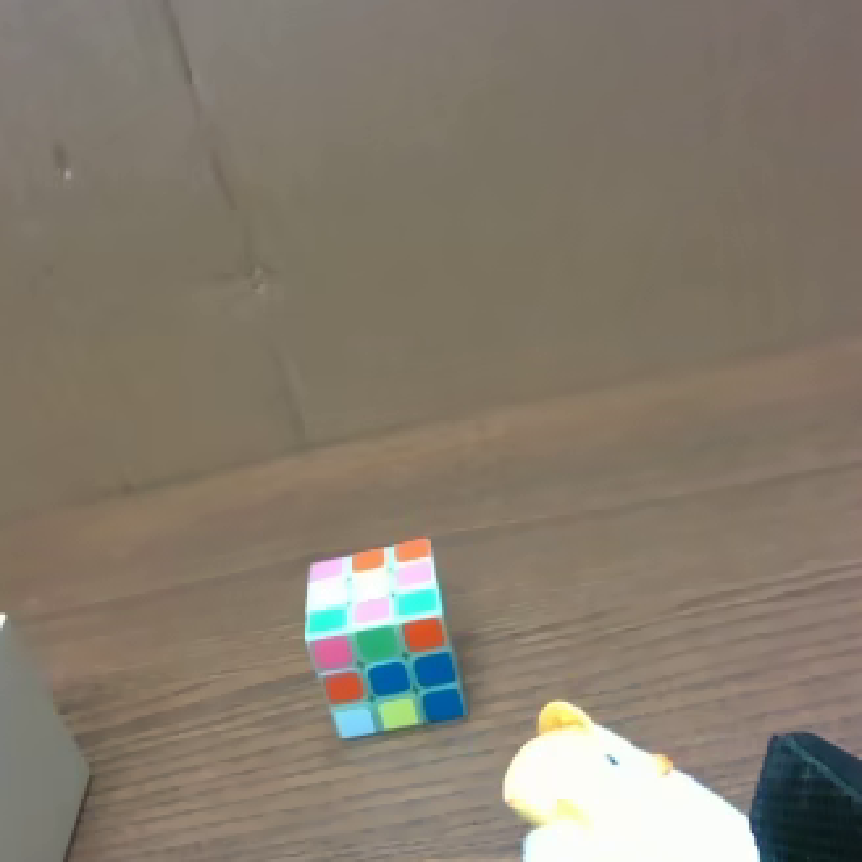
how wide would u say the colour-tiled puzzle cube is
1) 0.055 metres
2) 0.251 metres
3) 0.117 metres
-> 1
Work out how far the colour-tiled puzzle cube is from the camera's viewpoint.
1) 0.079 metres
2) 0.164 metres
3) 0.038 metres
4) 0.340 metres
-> 4
